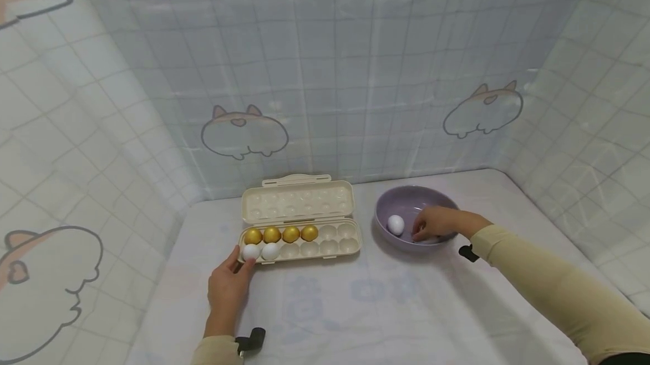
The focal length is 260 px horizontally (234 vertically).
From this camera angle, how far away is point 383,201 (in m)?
0.672

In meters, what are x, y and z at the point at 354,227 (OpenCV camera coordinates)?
(0.077, 0.128, 0.664)

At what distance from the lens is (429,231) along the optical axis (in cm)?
55.8

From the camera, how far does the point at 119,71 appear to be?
51.4 centimetres

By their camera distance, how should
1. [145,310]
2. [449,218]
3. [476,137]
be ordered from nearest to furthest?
[449,218], [145,310], [476,137]

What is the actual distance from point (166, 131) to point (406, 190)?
0.623 metres

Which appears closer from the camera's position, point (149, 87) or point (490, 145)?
point (149, 87)

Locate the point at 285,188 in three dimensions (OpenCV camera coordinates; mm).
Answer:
(-109, 19, 711)

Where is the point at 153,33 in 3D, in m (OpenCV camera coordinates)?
(-0.310, -0.299, 0.470)

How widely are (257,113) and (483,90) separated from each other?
53.4 centimetres

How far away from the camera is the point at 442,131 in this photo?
0.689 metres

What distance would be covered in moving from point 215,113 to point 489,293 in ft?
2.423

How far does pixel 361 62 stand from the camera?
52.1cm

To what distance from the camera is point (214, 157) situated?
0.689m

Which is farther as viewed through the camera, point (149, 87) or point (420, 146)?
point (420, 146)

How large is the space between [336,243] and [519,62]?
612 millimetres

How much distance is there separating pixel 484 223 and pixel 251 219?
1.750ft

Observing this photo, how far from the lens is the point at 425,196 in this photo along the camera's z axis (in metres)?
0.663

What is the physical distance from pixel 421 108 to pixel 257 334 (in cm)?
65.2

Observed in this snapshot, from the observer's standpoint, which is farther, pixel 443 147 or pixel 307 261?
pixel 443 147

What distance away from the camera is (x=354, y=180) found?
80.9 centimetres

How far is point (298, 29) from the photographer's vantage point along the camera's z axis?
0.469 metres

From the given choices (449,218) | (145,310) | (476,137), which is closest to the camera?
(449,218)
